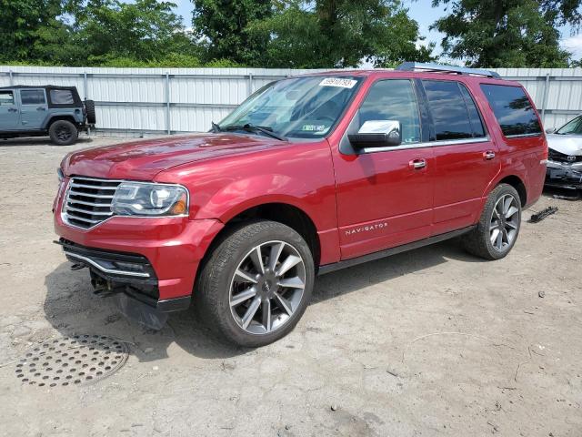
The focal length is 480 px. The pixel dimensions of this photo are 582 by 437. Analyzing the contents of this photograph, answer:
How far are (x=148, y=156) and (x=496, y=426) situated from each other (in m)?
2.56

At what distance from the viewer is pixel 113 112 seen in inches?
712

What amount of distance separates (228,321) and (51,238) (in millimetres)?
3534

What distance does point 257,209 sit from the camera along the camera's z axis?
10.8ft

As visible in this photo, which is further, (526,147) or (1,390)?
(526,147)

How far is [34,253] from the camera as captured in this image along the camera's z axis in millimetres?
5051

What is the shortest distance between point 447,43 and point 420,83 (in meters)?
20.8

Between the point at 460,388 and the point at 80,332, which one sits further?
the point at 80,332

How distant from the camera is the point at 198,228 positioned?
2.81m

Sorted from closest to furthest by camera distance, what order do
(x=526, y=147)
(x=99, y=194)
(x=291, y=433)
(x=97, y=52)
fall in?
(x=291, y=433), (x=99, y=194), (x=526, y=147), (x=97, y=52)

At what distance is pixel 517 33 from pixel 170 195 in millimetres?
20913

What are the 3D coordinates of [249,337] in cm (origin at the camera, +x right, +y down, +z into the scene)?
(-27, 78, 315)

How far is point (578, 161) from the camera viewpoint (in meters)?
8.40

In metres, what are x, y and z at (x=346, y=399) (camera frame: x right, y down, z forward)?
(0.32, 1.03, 2.73)

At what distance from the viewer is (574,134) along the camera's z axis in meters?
9.03

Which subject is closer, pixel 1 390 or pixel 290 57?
pixel 1 390

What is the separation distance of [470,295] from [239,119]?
2.58m

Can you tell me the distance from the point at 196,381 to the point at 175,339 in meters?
0.58

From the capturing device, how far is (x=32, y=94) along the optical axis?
47.8 feet

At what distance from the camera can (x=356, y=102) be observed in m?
3.65

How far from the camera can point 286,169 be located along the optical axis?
3.19 meters

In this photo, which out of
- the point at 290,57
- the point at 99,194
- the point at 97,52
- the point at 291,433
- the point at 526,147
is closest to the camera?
the point at 291,433

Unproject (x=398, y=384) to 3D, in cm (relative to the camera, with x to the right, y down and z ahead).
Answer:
(65, 100, 288)
